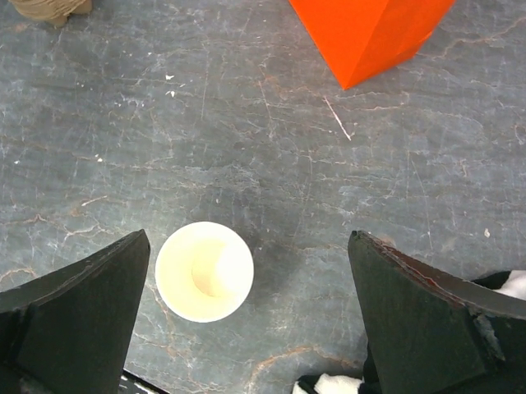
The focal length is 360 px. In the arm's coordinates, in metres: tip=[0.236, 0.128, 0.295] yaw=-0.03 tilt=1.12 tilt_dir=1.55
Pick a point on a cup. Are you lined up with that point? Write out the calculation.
Cup: at (203, 258)
Where the gripper would land if it went straight down: (255, 265)
Gap right in the picture: about -0.052 m
Gap up in the picture: about 0.003 m
Picture right, in the arm's axes = (cos(yaw), sin(yaw)) = (cos(-0.03), sin(-0.03)) = (1.000, -0.030)
Picture up, in the arm's axes = (-sin(yaw), cos(yaw)) = (0.030, 1.000)
Move = gap right * picture right + gap up * picture up = -0.052 * (1.000, -0.030) + 0.003 * (0.030, 1.000) = (-0.052, 0.005) m
New position = tip + move = (0.236, 0.128) + (-0.052, 0.005) = (0.184, 0.133) m
Length of the move = sqrt((-0.052)^2 + 0.005^2) = 0.052 m
Lined up (within 0.02 m)? 0.052 >= 0.02, so no
